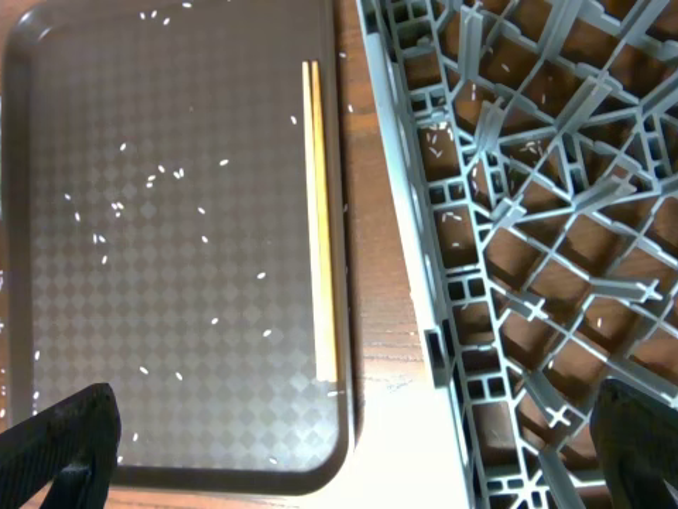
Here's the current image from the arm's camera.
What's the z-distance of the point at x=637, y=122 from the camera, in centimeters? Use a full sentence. The point at x=637, y=122 lies at roughly 28.2 centimeters from the camera.
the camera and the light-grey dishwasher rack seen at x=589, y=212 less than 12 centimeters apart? No
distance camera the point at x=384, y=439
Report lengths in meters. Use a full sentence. In this image, the depth of the point at x=384, y=439 is roughly 0.330 meters.
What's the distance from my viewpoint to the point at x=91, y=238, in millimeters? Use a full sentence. The depth of the point at x=91, y=238 is 395 millimeters.
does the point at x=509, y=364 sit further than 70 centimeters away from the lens No
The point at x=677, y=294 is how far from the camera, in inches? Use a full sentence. In this image, the depth of the point at x=677, y=294 is roughly 11.2 inches.
